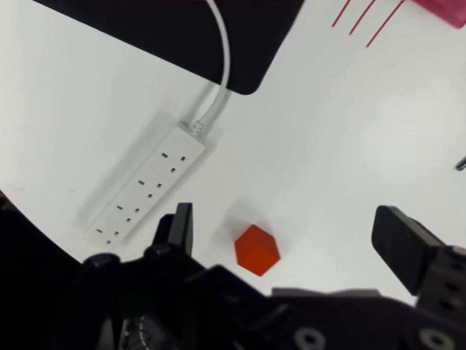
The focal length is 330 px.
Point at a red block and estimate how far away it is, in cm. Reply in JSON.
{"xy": [257, 250], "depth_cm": 50.1}
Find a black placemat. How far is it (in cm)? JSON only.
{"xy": [163, 29], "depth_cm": 38.7}
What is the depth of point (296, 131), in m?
0.463
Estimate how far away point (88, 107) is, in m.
0.429
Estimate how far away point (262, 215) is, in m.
0.530
